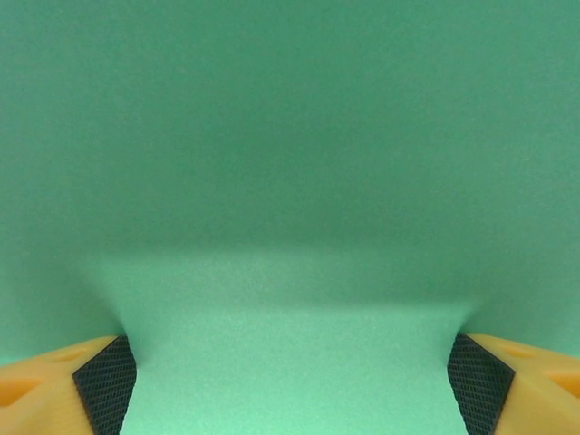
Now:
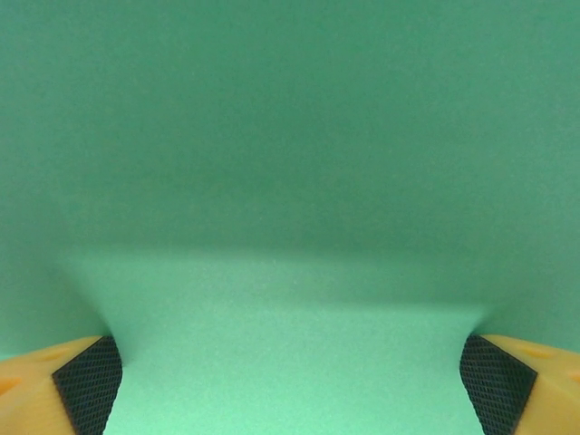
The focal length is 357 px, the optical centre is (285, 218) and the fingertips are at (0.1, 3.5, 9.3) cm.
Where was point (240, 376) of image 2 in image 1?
[245, 383]
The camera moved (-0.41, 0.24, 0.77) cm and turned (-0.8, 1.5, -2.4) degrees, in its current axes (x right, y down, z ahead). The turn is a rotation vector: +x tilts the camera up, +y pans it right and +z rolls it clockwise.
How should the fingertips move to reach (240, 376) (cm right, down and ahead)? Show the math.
In image 1: (245, 383)
Lens distortion: small
Corrected for the turn = (245, 383) rotated by (0.8, -1.5, 2.4) degrees = (229, 376)
Parallax in x = 229 - 240 = -11 px
Pixels from centre = 229 - 285 = -56 px
Depth = (focal length · move right - pixels from centre · move ahead) / parallax = (357 · (-0.41) - (-56) · 0.77) / (-11) = (-146.37 - (-43.12)) / (-11) = -103.25 / (-11) = 9.4 cm
Right of the camera = (x - centre x) · depth / focal length = (240 - 285) · 9.4 / 357 = -1.2 cm
Down from the camera = (y - centre y) · depth / focal length = (376 - 218) · 9.4 / 357 = 4.2 cm
From the fingertips = (right, down, depth) - fingertips = (-1.2, 4.2, 9.4) - (0.1, 3.5, 9.3) = (-1.3, 0.7, 0.1) cm
Would the fingertips close on that exact spot? yes
